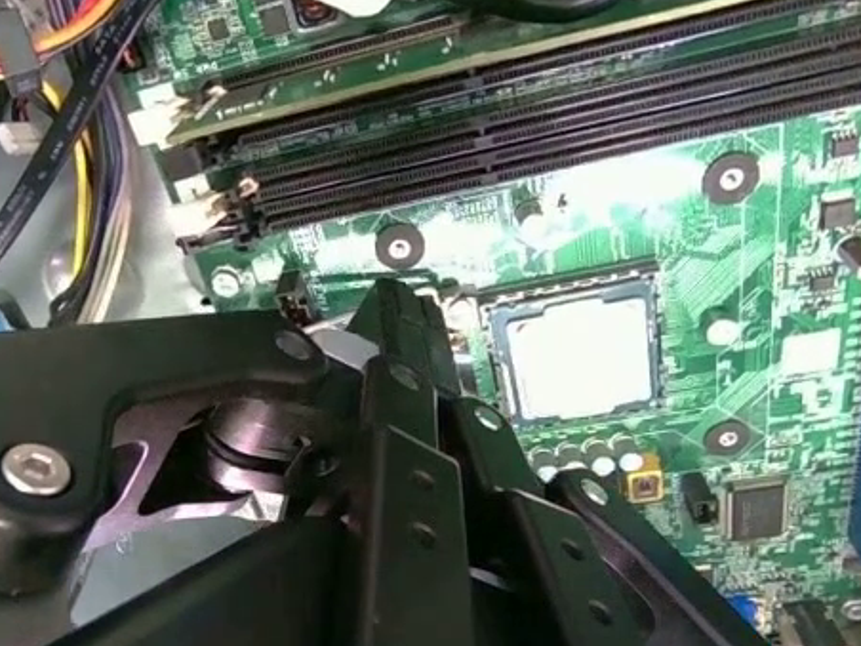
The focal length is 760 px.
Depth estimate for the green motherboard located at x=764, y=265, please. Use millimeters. The green motherboard located at x=764, y=265 sits about 177 millimeters away.
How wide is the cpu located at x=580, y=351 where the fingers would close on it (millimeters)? roughly 38 millimeters
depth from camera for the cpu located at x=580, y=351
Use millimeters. It's about 186 millimeters away.
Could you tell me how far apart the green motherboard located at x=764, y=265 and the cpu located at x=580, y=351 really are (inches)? About 1.8 inches apart.
